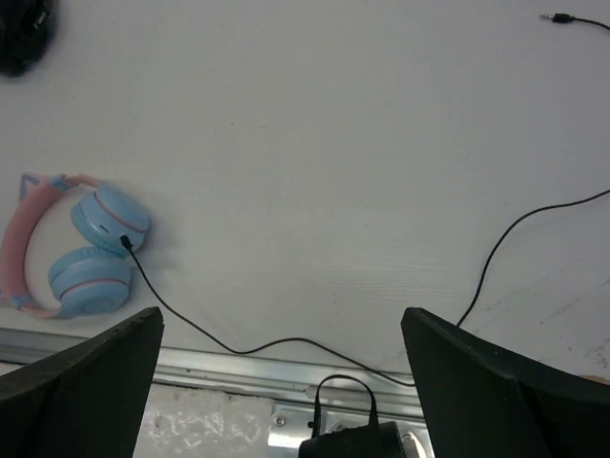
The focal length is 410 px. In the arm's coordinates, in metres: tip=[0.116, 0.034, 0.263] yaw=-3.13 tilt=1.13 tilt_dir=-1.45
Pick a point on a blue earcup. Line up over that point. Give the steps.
Blue earcup: pixel (90, 278)
Spot straight below the gripper: (346, 344)
Error right in the image ~ -0.252 m
Error up in the image ~ 0.068 m
Image right, in the arm's axes = (cos(yaw), sin(yaw)) = (cos(-3.13), sin(-3.13)) = (-1.000, -0.012)
Image up, in the arm's axes = (-sin(yaw), cos(yaw)) = (0.012, -1.000)
Move = error right * image right + error up * image up = -0.252 * (-1.000, -0.012) + 0.068 * (0.012, -1.000) = (0.253, -0.065) m
Target = tip + move = (0.116, 0.034) + (0.253, -0.065) = (0.369, -0.031) m
Length of the move = sqrt(0.253**2 + (-0.065)**2) = 0.261 m
Lined up already (within 0.02 m)? 0.261 >= 0.02, so no
